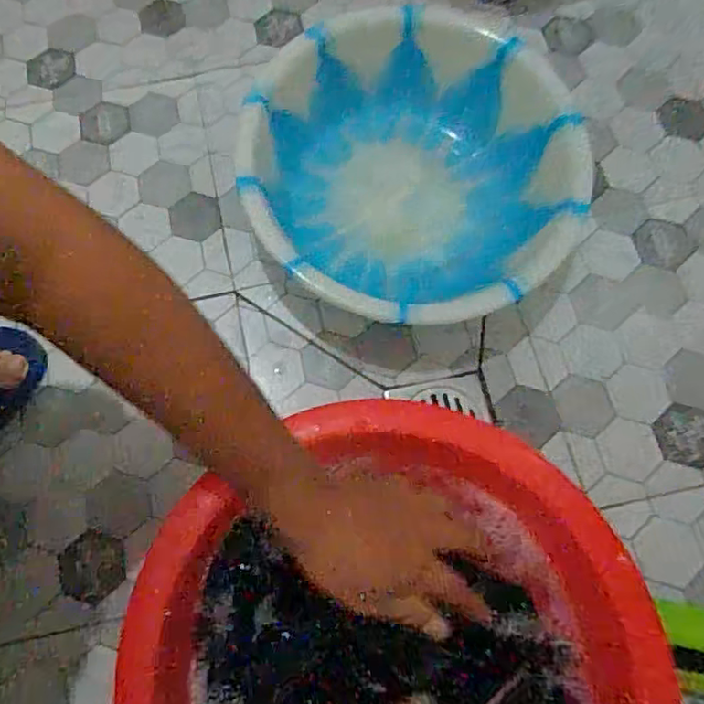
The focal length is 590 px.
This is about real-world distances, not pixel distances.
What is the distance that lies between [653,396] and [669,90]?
1.303 ft

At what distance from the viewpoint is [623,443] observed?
2.089 feet

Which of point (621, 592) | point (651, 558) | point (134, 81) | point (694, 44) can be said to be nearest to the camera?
point (621, 592)

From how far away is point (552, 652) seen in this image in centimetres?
51.4

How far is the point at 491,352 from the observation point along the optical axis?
0.640 m

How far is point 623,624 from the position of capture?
0.514 m

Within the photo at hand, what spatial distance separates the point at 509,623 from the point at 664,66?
691 mm

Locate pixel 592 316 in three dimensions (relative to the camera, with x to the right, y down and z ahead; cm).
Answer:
(25.6, -4.1, 66.1)

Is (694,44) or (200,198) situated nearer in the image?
(200,198)

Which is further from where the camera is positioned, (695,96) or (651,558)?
(695,96)

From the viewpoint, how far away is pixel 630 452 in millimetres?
635

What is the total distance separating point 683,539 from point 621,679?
6.90 inches

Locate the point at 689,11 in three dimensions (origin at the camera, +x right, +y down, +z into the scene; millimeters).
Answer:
(445, -455, 788)

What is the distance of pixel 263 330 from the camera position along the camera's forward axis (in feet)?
2.098

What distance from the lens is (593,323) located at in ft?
2.170

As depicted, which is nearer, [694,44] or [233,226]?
[233,226]

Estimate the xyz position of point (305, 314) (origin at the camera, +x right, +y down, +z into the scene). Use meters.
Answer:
(-0.053, -0.042, 0.638)

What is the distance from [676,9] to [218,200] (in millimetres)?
662

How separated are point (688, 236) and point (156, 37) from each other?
2.301ft

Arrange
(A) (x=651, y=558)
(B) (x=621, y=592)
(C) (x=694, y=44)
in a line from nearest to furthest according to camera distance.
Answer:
(B) (x=621, y=592)
(A) (x=651, y=558)
(C) (x=694, y=44)

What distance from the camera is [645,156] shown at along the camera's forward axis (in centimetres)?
71.7

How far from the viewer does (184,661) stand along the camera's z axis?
532 mm

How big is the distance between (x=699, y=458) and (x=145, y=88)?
0.752 metres
